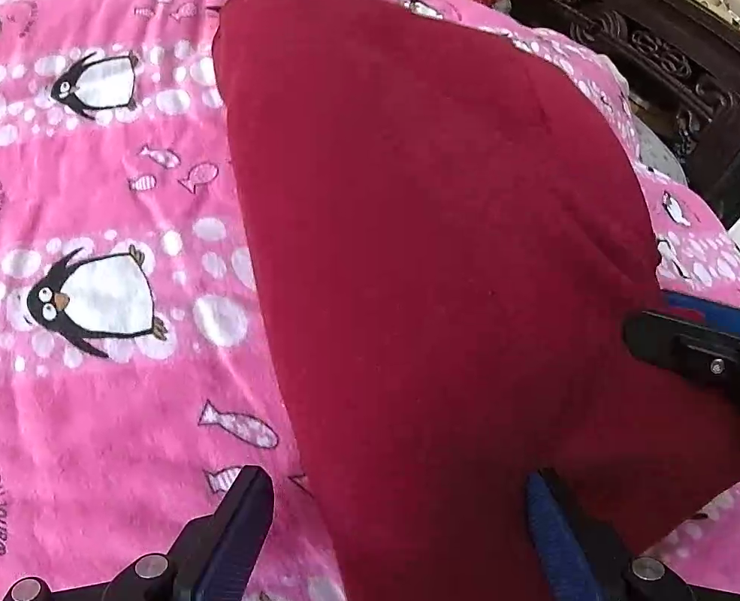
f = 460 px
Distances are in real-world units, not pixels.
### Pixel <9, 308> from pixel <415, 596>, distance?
17.0 cm

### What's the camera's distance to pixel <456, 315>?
13.4 cm

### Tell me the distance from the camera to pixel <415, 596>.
10.3 cm

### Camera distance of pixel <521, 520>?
11.5 cm

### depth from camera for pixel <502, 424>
12.5 cm

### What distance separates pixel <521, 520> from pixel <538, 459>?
1.9 cm

